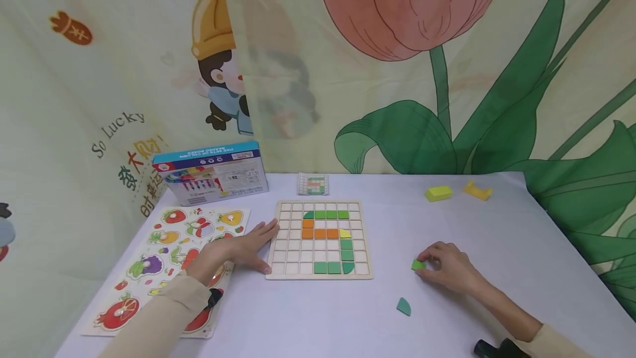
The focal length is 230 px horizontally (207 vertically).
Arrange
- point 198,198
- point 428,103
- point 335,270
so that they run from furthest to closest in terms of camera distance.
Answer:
point 198,198 → point 428,103 → point 335,270

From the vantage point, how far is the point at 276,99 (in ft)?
1.731

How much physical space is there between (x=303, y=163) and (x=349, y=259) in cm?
32.0

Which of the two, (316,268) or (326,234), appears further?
(326,234)

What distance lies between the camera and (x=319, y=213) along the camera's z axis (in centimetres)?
59.4

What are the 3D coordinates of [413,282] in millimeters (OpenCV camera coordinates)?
(190, 230, 470)

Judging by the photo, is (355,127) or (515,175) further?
(515,175)

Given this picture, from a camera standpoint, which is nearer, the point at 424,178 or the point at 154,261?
the point at 154,261

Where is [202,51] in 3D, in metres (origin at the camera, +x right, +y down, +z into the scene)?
(-0.231, -0.283, 0.465)

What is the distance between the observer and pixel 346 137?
0.614 meters

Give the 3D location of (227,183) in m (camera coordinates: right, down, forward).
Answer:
(-0.230, 0.013, 0.587)

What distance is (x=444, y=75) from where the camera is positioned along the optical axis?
1.588 feet

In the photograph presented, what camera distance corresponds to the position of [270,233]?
52.3 cm

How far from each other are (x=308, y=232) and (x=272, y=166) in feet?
0.804

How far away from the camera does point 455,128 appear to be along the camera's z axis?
593mm

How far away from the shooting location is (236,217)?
57.8 centimetres

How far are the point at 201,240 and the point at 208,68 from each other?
41.6 cm

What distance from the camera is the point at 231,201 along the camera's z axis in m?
0.618

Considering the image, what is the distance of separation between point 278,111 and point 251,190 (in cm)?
24.1

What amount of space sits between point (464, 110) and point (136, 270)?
0.819 m

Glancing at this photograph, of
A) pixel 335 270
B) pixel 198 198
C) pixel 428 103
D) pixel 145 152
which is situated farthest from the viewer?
pixel 145 152

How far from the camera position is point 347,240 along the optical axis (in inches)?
21.07

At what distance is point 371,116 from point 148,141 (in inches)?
24.68
